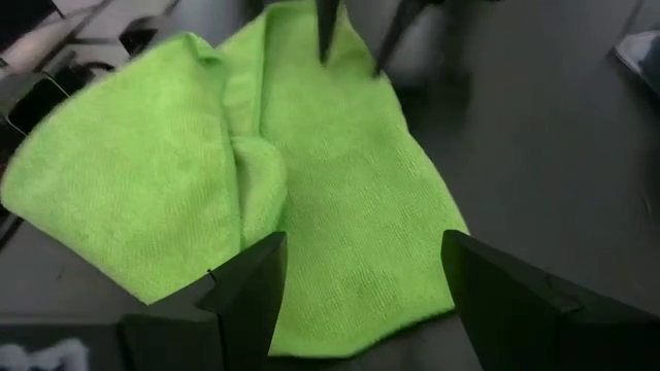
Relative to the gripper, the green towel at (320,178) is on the left.
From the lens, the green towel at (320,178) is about 20 centimetres away.
